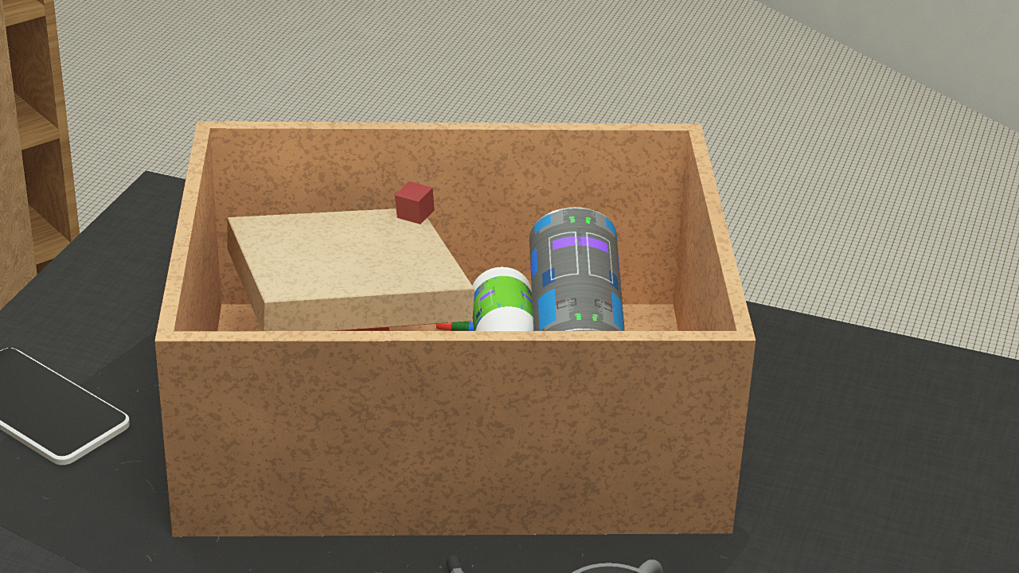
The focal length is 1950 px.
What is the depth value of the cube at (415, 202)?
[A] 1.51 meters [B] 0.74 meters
[A] 1.51 meters
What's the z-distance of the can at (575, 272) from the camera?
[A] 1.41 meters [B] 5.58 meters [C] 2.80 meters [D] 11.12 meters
[A] 1.41 meters
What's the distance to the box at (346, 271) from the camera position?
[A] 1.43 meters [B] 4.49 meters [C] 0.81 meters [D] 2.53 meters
[A] 1.43 meters
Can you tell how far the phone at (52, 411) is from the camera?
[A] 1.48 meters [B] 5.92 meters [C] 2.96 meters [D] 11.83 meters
[A] 1.48 meters
